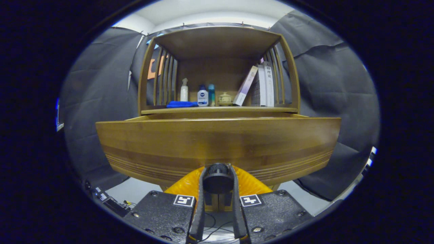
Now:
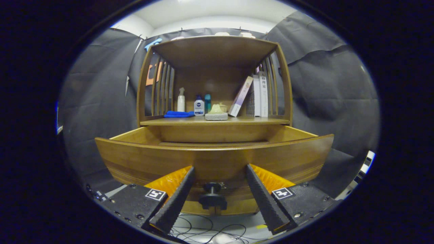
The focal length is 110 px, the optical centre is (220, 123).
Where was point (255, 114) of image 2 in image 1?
[261, 103]
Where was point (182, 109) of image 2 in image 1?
[185, 99]
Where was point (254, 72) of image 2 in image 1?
[259, 62]
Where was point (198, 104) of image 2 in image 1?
[202, 94]
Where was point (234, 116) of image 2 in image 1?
[239, 105]
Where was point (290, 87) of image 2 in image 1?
[296, 77]
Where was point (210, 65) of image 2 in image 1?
[213, 56]
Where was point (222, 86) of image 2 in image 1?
[226, 76]
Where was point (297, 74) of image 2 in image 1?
[302, 68]
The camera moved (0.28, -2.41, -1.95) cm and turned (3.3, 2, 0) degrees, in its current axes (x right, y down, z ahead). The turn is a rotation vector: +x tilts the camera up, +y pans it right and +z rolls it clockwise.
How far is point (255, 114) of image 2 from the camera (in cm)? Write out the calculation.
Same point in image 1: (261, 103)
Lens distortion: too large to triangulate
Estimated depth ≈ 51.8 cm
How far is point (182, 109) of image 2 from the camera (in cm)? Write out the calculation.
Same point in image 1: (185, 99)
Lens distortion: too large to triangulate
Estimated depth ≈ 61.5 cm
